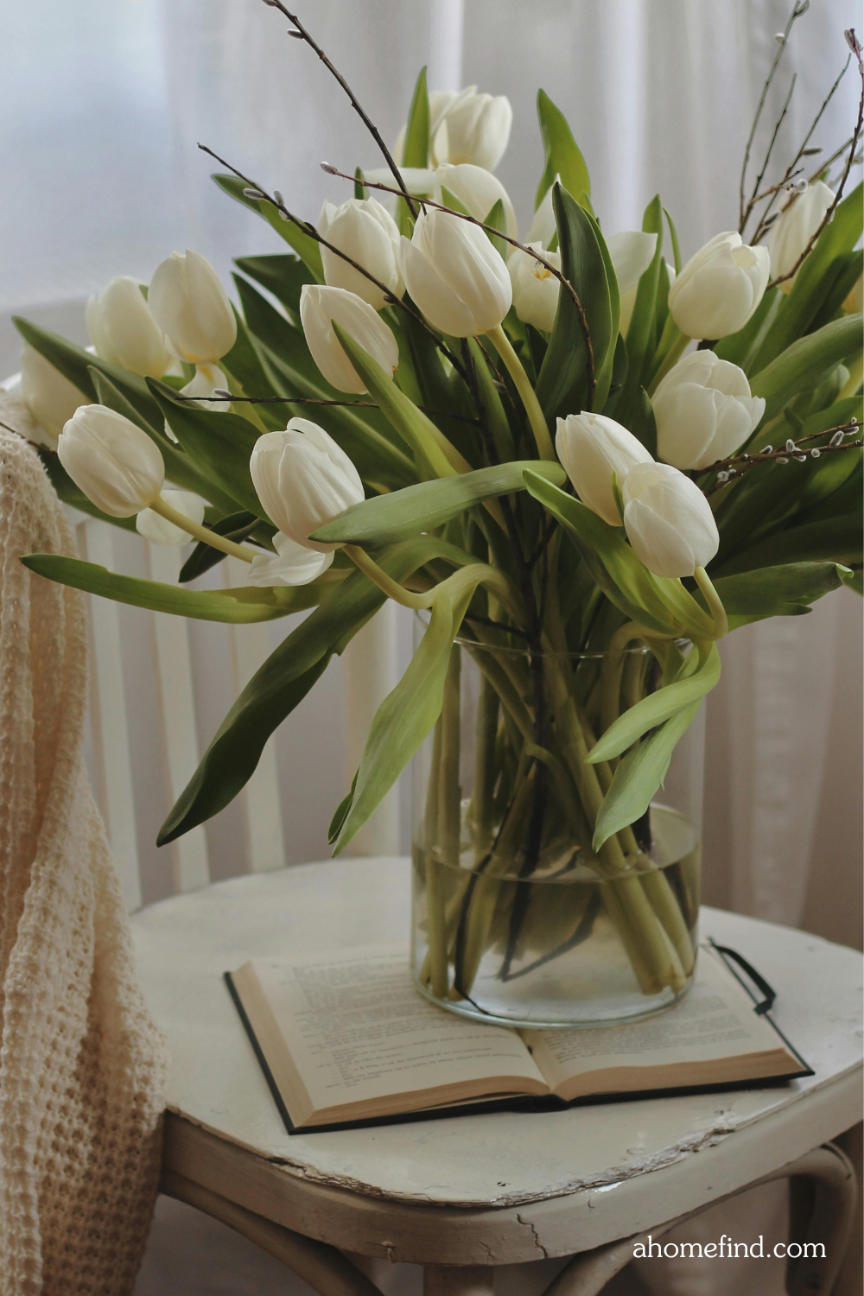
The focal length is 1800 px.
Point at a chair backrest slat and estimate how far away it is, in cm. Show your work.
Location: (111, 715)
Opposite edges: (91, 521), (130, 906)
Apparent size = √((130 − 91)² + (906 − 521)²) = 387 px
Actual size ≈ 23.1 cm
Depth = focal length × actual size / apparent size = 1800 × 23.1 / 387 = 107.4 cm
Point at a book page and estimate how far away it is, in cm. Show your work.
Location: (380, 1037)
Opposite edges: (243, 995), (545, 1089)
Apparent size = √((545 − 243)² + (1089 − 995)²) = 316 px
Actual size ≈ 15.6 cm
Depth = focal length × actual size / apparent size = 1800 × 15.6 / 316 = 88.9 cm
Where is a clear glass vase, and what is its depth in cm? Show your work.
Location: (540, 852)
Opposite edges: (521, 650), (571, 1023)
Apparent size = √((571 − 521)² + (1023 − 650)²) = 376 px
Actual size ≈ 18.2 cm
Depth = focal length × actual size / apparent size = 1800 × 18.2 / 376 = 87.1 cm
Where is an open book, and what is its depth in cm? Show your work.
Location: (469, 1064)
Opposite edges: (251, 1038), (801, 1059)
Apparent size = √((801 − 251)² + (1059 − 1038)²) = 550 px
Actual size ≈ 26.8 cm
Depth = focal length × actual size / apparent size = 1800 × 26.8 / 550 = 87.7 cm
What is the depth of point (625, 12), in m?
1.21
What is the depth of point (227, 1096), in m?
0.87
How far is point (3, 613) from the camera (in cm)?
84.9
